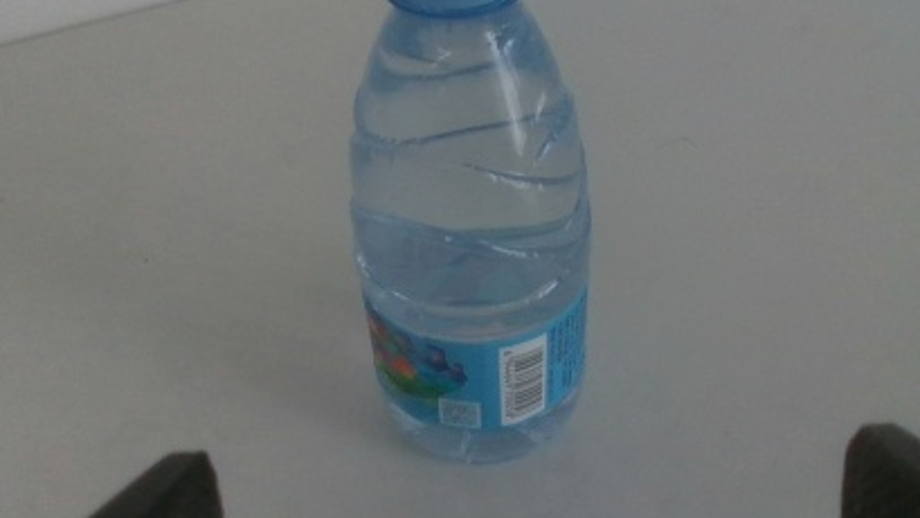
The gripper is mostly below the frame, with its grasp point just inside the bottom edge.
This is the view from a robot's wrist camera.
[INFO] the bottle near 468,158 left/right from fingers (cm): left: 1.3
[INFO] forward distance from the gripper tips along the gripper's axis to the bottle near 468,158 (cm): 12.4
